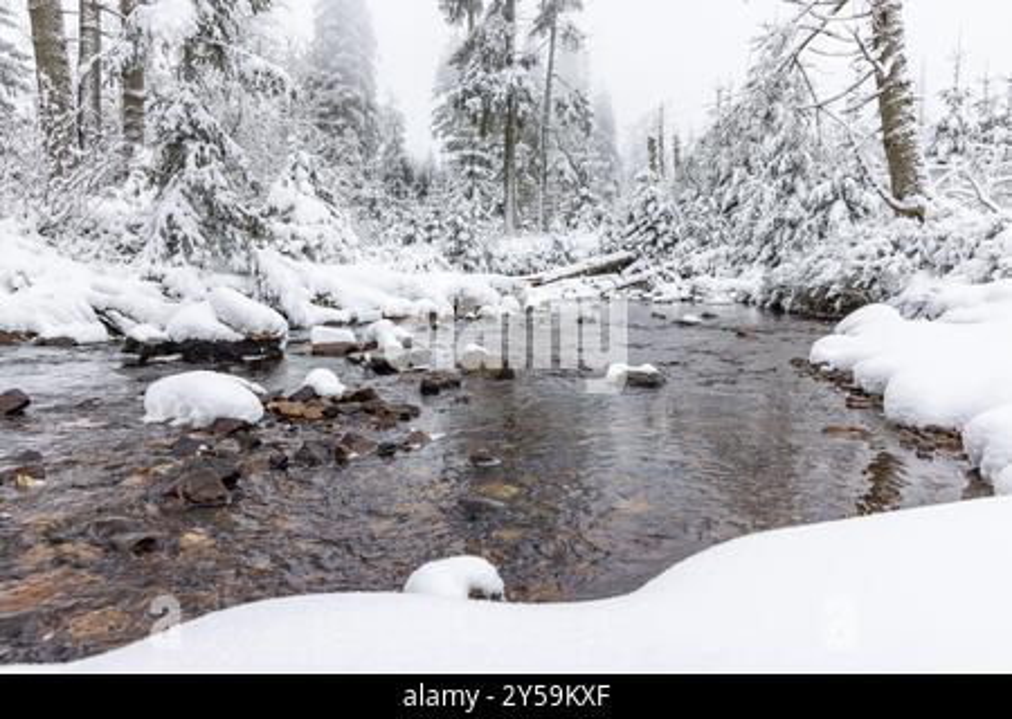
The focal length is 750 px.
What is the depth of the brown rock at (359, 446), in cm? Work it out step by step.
Endpoints: (339, 444), (375, 444)
Real span ~ 25.6 cm
Span in pixels = 375 - 339 = 36 px
Distance from the camera = focal length * real span / span in pixels = 750 * 25.6 / 36 = 533.3 cm
